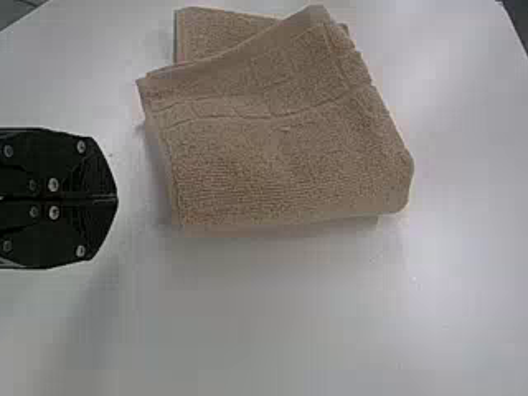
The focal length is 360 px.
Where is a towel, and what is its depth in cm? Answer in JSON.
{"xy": [278, 131], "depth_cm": 29.0}
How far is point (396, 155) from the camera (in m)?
0.292
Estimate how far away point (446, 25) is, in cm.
55.9
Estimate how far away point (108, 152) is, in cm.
25.7
